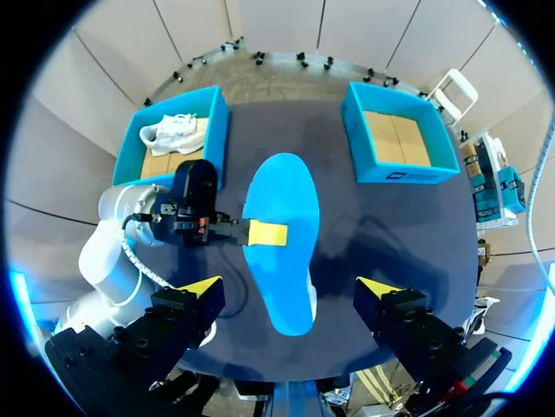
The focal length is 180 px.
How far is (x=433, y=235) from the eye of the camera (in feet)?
1.66

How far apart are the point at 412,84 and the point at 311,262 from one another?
252.9 centimetres

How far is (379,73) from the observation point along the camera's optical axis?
1.57 meters

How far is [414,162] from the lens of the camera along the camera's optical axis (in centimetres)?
54.3

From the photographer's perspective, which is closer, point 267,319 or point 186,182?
point 186,182

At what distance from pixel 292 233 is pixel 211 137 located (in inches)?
14.56

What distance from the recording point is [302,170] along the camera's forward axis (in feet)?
0.68

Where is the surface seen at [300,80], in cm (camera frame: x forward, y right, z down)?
(153.7, 11.2, -138.8)

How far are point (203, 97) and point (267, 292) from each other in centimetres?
58.3

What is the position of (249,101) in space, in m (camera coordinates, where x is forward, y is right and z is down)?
(1.472, -0.383, -1.067)

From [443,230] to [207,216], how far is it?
0.75 m

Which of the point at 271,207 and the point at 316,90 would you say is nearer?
the point at 271,207

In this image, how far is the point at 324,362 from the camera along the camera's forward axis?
431 millimetres

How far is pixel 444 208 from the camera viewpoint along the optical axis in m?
0.52

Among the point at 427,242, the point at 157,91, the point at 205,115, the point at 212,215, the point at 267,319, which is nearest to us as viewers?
the point at 212,215

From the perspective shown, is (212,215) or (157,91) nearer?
(212,215)

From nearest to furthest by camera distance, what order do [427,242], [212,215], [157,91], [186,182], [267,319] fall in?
[186,182], [212,215], [267,319], [427,242], [157,91]

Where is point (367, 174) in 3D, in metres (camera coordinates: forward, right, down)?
(0.453, 0.208, -0.106)

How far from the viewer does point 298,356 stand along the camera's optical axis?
0.43 metres

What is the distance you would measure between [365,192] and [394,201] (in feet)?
0.35

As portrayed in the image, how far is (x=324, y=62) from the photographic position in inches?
63.12

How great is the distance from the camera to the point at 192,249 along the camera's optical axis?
48.4cm

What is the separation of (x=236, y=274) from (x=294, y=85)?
1.81 metres
